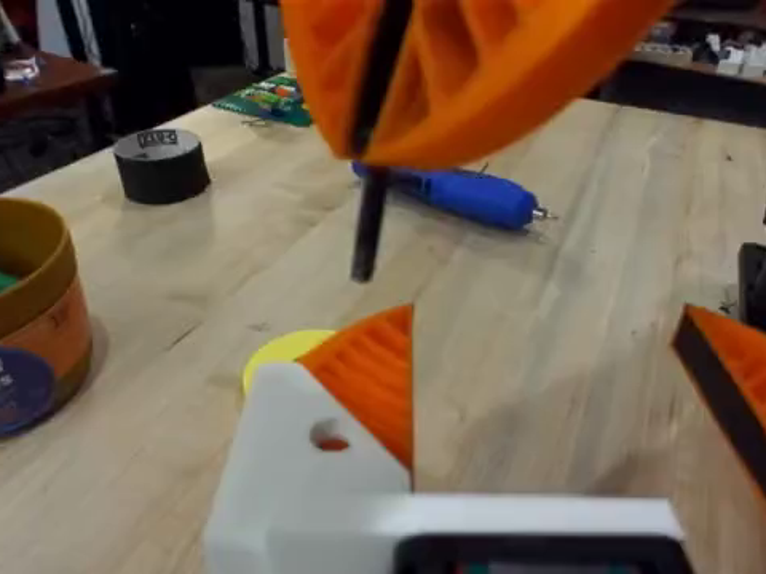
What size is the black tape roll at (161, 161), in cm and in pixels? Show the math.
Real span ≈ 8.3 cm
Edge pixels: (119, 176), (203, 155)
Apparent span = √((203 − 119)² + (176 − 155)²) = 87 px
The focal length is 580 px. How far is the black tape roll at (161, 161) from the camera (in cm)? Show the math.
Depth = focal length × real span / apparent span = 580 × 8.3 / 87 = 55.3 cm
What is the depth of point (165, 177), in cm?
57.8
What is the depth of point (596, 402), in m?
0.389
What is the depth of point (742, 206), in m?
0.634
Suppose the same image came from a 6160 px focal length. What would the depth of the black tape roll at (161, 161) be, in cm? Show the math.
Depth = focal length × real span / apparent span = 6160 × 8.3 / 87 = 587.7 cm
